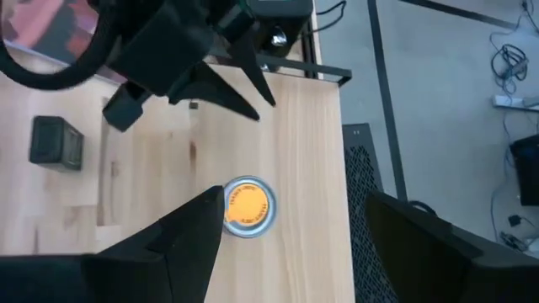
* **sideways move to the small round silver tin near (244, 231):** 0.031 m left.
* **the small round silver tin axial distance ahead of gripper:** 0.080 m.
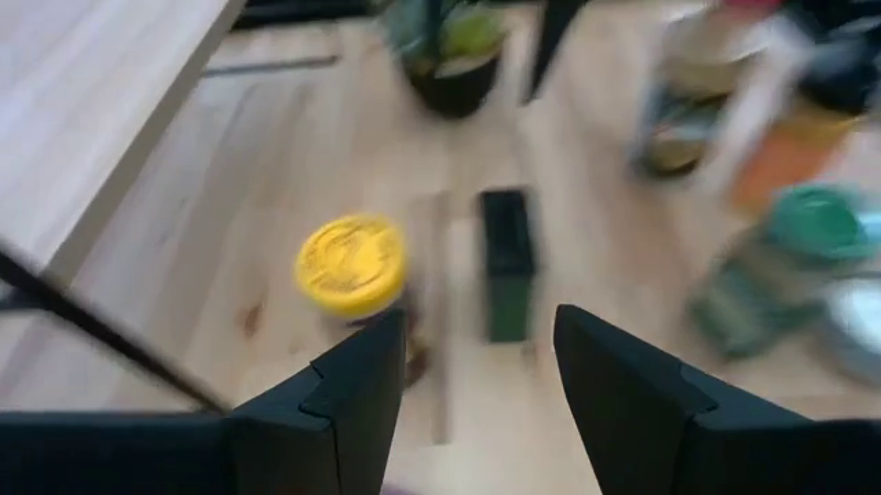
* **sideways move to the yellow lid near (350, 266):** 0.051 m left.
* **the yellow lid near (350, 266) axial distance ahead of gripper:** 0.081 m.
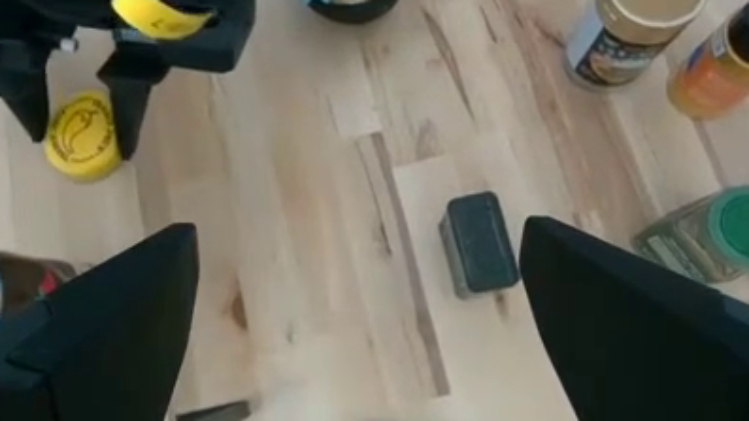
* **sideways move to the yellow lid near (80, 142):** 0.136 m left.
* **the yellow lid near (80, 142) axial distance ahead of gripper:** 0.218 m.
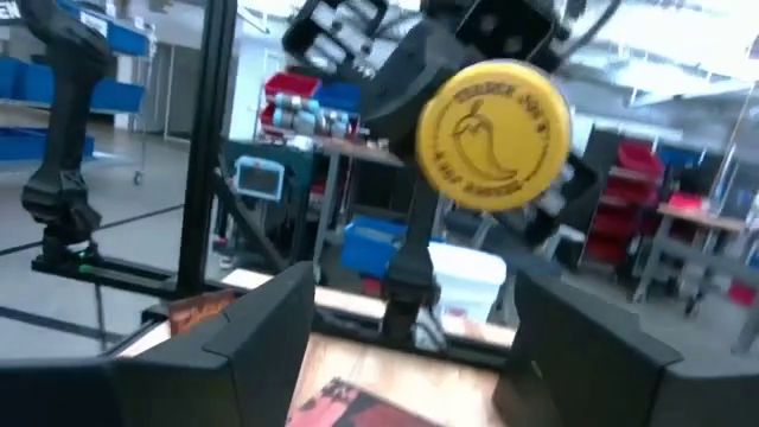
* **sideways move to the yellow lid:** 0.025 m right.
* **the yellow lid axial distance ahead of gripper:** 0.029 m.
